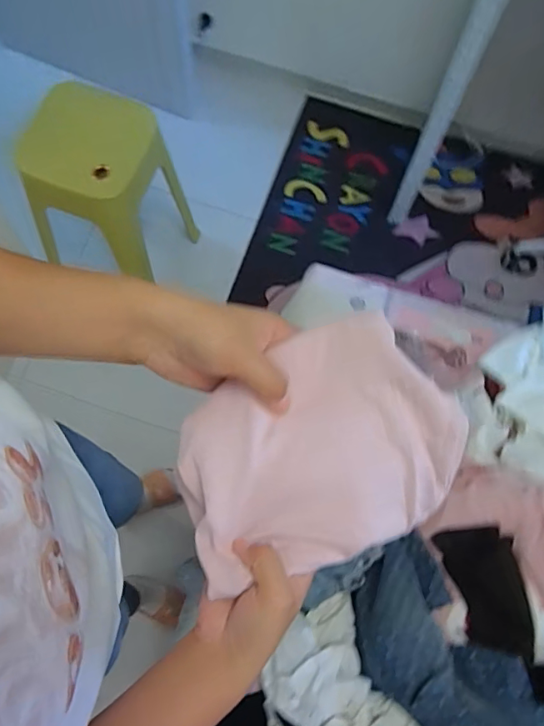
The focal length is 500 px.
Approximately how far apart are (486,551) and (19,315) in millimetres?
735

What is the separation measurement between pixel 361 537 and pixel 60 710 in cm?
23.5

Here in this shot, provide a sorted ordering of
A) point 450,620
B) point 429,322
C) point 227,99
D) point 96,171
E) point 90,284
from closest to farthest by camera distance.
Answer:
point 90,284 < point 450,620 < point 429,322 < point 96,171 < point 227,99

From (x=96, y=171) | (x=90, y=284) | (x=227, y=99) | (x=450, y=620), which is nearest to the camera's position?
(x=90, y=284)

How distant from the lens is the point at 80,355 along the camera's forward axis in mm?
392

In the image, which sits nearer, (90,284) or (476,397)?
(90,284)

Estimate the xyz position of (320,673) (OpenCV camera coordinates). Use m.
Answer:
(0.082, 0.528, 0.734)

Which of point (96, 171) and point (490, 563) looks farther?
point (96, 171)

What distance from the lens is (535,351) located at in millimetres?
982

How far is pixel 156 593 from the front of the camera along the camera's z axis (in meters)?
1.365

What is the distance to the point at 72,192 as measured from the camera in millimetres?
1422

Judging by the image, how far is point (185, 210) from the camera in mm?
1599

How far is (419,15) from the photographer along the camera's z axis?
6.954 ft

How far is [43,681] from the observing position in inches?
8.98

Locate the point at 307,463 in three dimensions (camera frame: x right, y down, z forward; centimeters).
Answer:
(2.6, 8.3, 36.8)

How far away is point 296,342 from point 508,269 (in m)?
1.726

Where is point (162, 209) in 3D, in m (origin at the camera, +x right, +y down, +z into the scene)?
(-0.424, -0.512, 2.050)

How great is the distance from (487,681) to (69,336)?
736 millimetres

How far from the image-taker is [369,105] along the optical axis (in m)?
2.099

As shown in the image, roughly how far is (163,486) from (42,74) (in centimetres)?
189.9

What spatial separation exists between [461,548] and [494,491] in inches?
4.17

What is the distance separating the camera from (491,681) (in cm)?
65.6

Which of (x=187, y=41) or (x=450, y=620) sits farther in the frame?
(x=187, y=41)
